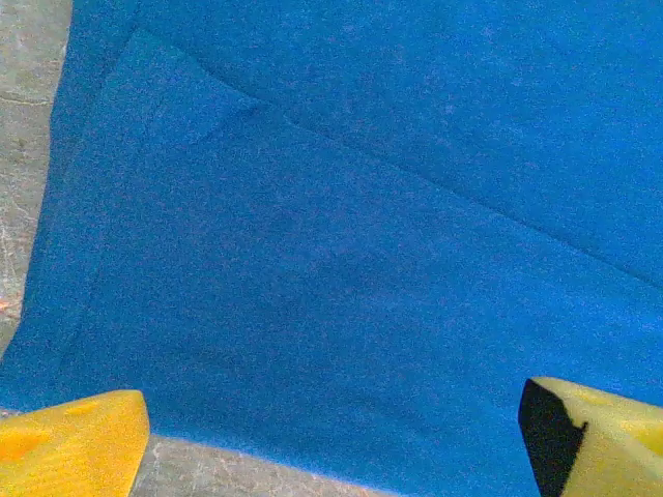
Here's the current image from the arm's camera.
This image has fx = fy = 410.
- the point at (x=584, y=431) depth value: 2.8 in
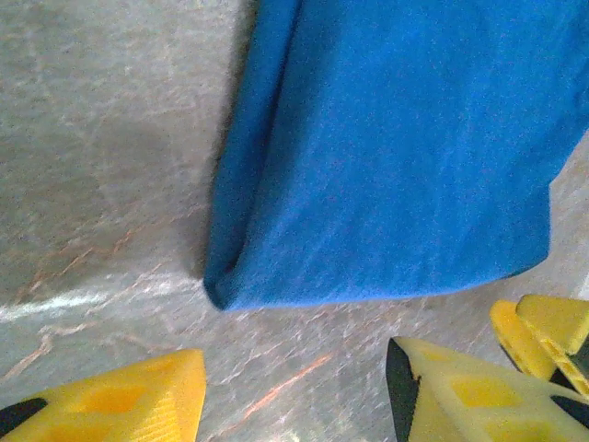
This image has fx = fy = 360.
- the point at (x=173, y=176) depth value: 4.3 in
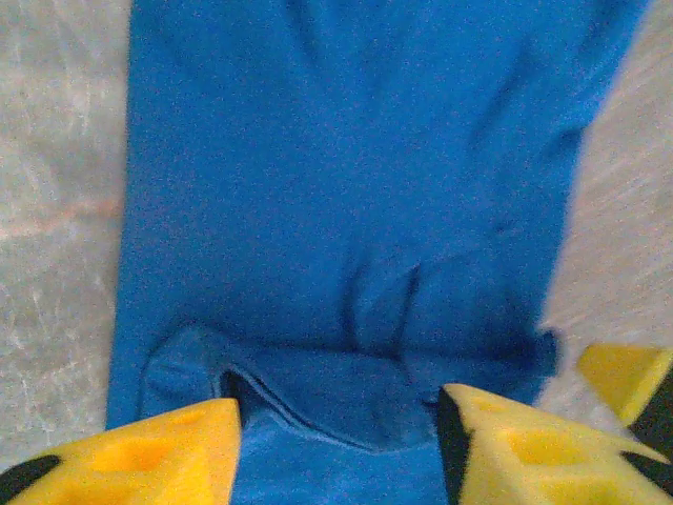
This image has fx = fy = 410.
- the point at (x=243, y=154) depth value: 6.4 in
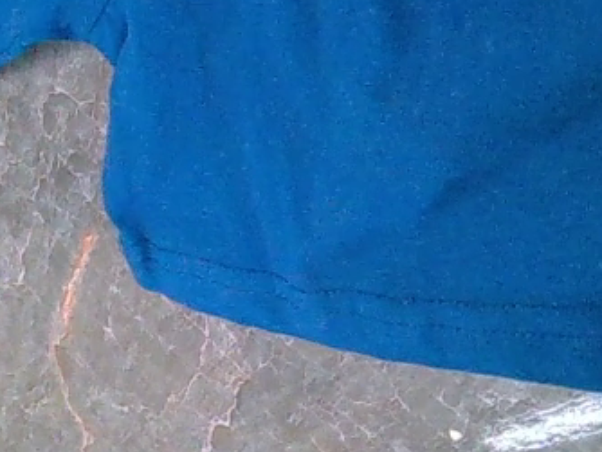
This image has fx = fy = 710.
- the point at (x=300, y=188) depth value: 7.7 in
